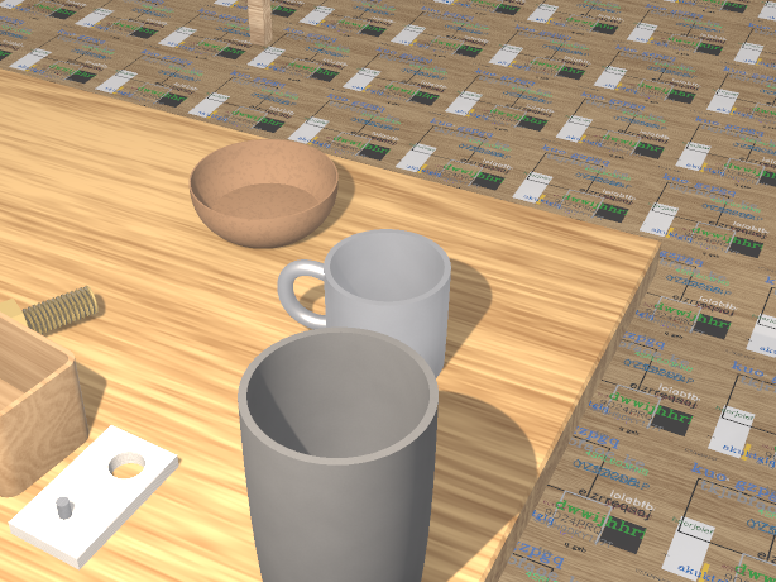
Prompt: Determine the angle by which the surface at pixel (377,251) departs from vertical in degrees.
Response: 1°

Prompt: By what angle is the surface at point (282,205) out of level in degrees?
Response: 0°

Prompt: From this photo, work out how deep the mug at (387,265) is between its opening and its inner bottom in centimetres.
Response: 6.4 centimeters

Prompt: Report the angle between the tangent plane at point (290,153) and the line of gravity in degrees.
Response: 8°

